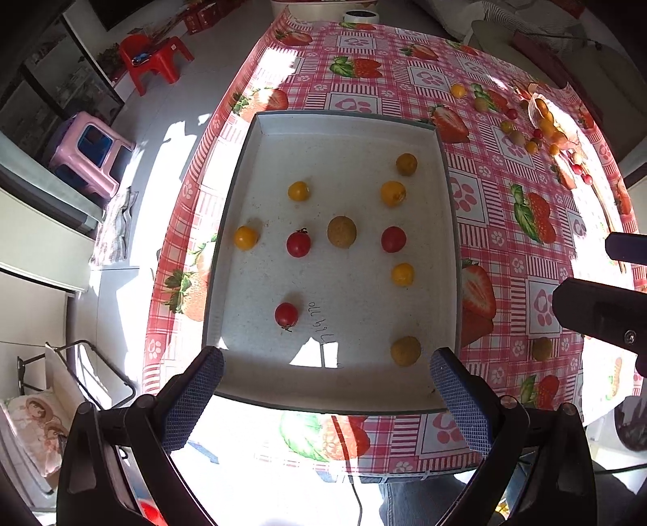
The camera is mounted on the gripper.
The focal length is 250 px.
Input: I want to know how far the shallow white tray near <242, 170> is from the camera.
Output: ~226mm
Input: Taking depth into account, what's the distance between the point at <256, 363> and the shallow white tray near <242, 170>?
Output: ~186mm
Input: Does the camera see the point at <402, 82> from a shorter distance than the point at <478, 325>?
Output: no
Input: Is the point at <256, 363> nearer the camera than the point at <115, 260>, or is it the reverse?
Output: the point at <256, 363>
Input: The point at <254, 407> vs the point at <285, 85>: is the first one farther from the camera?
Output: no
